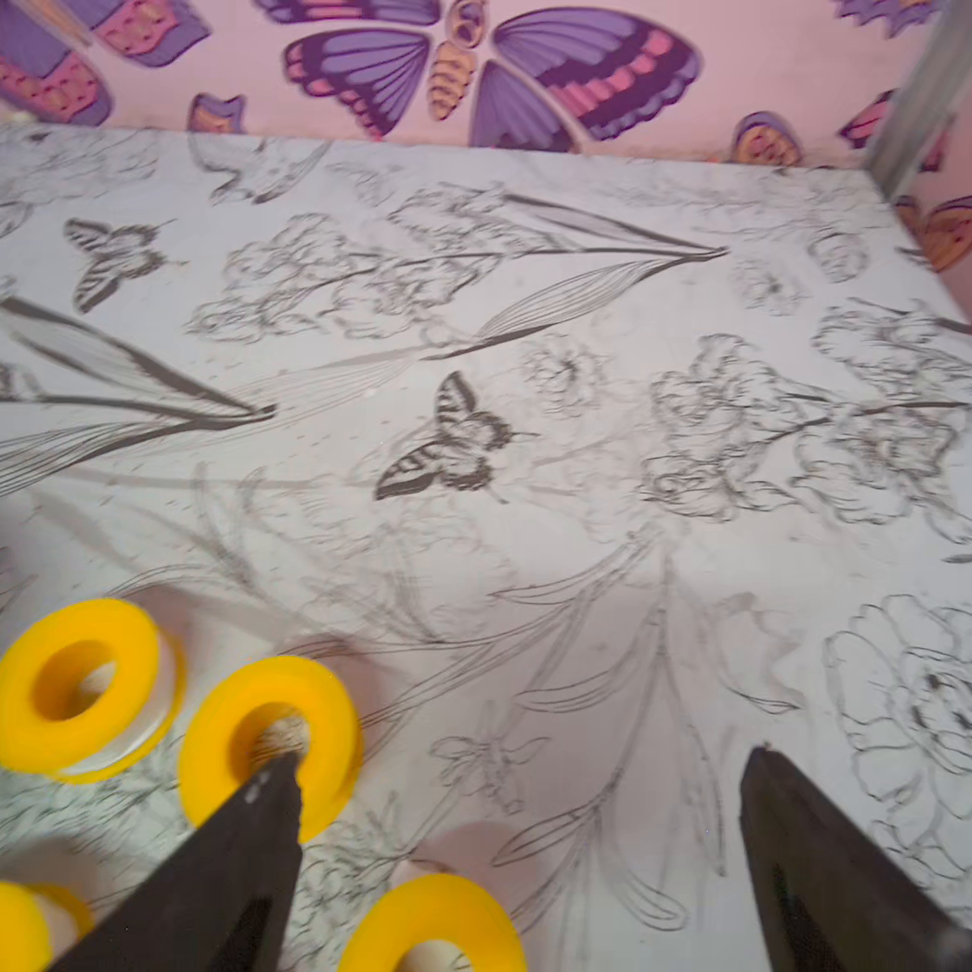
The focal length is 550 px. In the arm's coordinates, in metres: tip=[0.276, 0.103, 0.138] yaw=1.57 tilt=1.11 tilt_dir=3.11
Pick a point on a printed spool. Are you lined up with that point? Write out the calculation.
Printed spool: at (441, 905)
Where the gripper would land if lowered vertically: (502, 857)
Error right in the picture ≈ -0.019 m
Error up in the picture ≈ -0.014 m
Picture right, in the arm's axes = (cos(yaw), sin(yaw)) = (cos(1.57), sin(1.57)) = (0.001, 1.000)
Picture up, in the arm's axes = (-sin(yaw), cos(yaw)) = (-1.000, 0.001)
Move = error right · picture right + error up · picture up = -0.019 · (0.001, 1.000) + (-0.014) · (-1.000, 0.001) = (0.014, -0.019) m
New position = tip + move = (0.276, 0.103) + (0.014, -0.019) = (0.290, 0.084) m
Distance to move = √(0.014² + (-0.019)²) = 0.024 m
Lined up (within 0.02 m)? 0.024 ≥ 0.02, so no
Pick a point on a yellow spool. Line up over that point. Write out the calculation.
Yellow spool: at (58, 734)
Where the gripper would land if lowered vertically: (502, 857)
Error right in the picture ≈ -0.154 m
Error up in the picture ≈ 0.029 m
Picture right, in the arm's axes = (cos(yaw), sin(yaw)) = (cos(1.57), sin(1.57)) = (0.001, 1.000)
Picture up, in the arm's axes = (-sin(yaw), cos(yaw)) = (-1.000, 0.001)
Move = error right · picture right + error up · picture up = -0.154 · (0.001, 1.000) + 0.029 · (-1.000, 0.001) = (-0.029, -0.154) m
New position = tip + move = (0.276, 0.103) + (-0.029, -0.154) = (0.247, -0.051) m
Distance to move = √((-0.029)² + (-0.154)²) = 0.157 m
Lined up before moving (within 0.02 m)? 0.157 ≥ 0.02, so no
